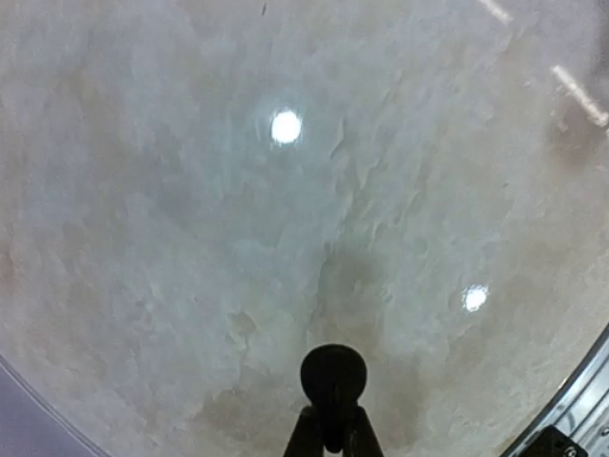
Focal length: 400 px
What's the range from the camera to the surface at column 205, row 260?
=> About 265 mm
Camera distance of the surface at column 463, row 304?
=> About 264 mm
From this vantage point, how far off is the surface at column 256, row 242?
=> About 263 mm
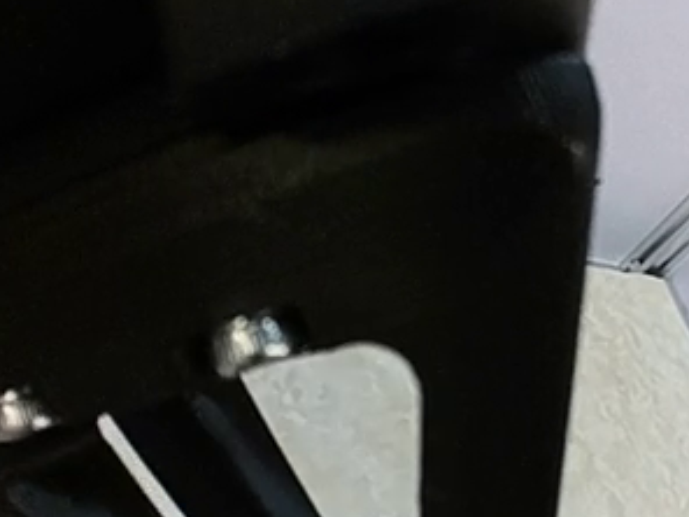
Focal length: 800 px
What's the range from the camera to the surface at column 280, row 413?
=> About 446 mm
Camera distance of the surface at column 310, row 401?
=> About 459 mm
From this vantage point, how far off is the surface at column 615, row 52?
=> About 552 mm
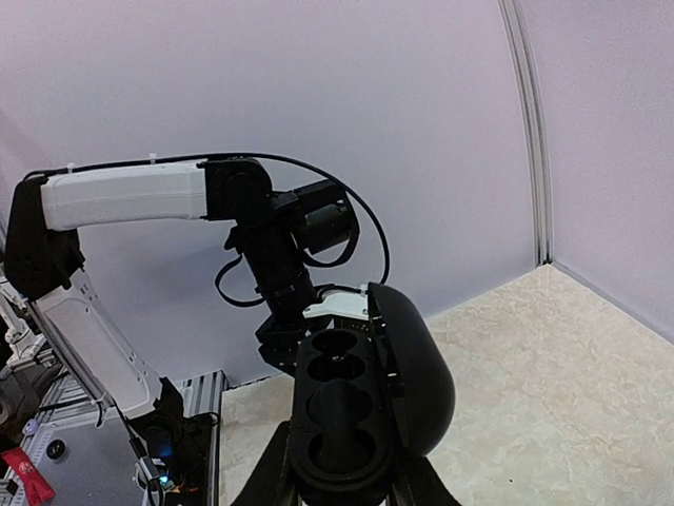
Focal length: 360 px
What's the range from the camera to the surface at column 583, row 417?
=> About 353 mm
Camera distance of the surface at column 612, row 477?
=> About 267 mm
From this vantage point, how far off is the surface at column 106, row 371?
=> About 361 mm
